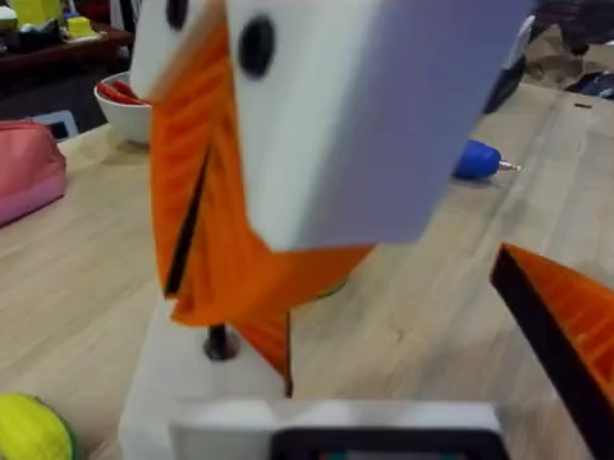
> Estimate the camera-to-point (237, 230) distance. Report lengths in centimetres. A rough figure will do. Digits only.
11
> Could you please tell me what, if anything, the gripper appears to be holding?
Nothing that can be seen
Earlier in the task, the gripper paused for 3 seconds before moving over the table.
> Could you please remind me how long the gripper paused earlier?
3 seconds
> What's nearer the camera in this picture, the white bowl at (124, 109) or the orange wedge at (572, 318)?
orange wedge
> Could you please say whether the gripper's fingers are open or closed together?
The fingers are open, with a gap between them.
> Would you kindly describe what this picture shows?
A gripper with orange fingers and white parts is over a light wooden table, with a white bowl of red items, a pink pouch-like item, a yellow-green object and a blue object with a metal tip around it.
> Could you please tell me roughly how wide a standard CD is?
About 12 centimetres
